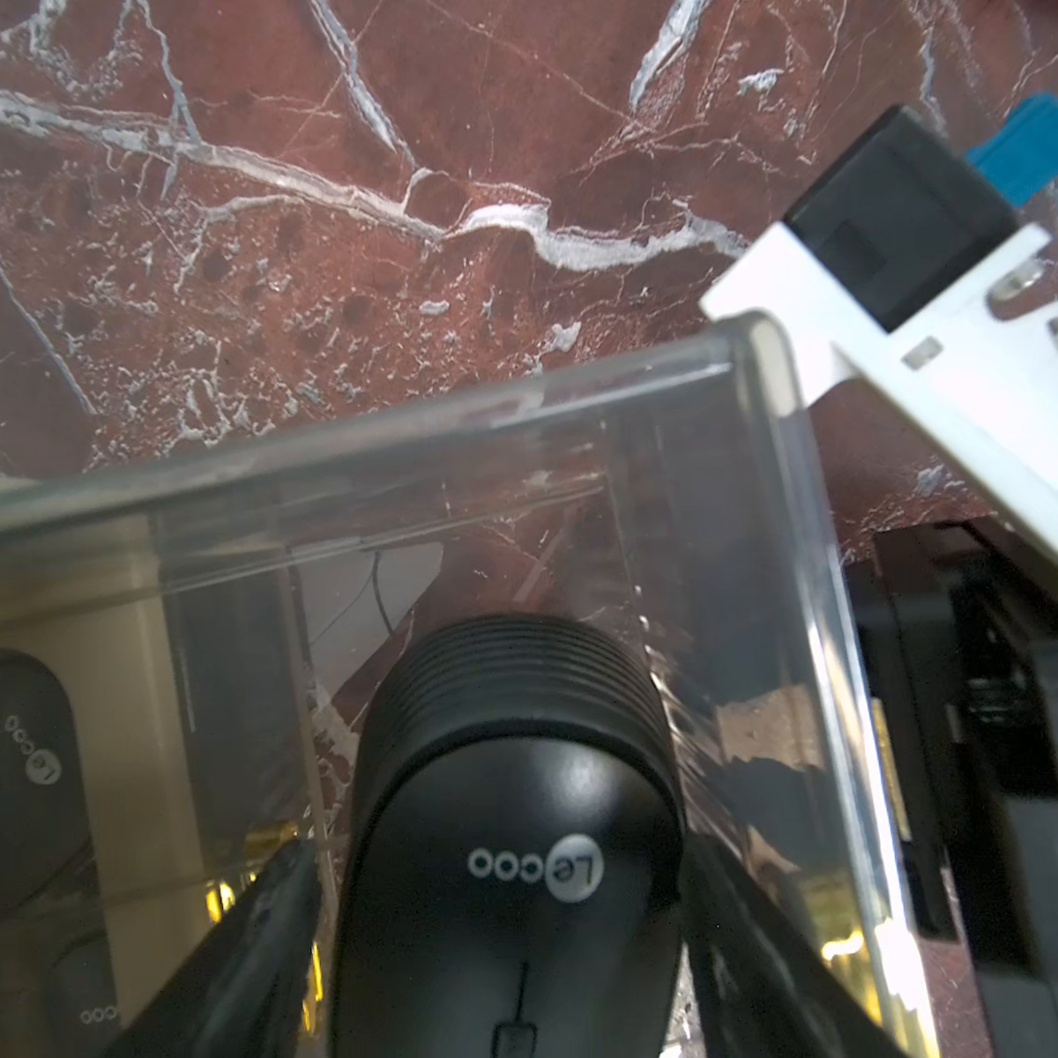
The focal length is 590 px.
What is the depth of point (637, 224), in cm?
20.6
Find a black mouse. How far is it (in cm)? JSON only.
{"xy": [511, 879], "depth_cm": 8.7}
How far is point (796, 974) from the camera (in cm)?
6.4
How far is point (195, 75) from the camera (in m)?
0.212
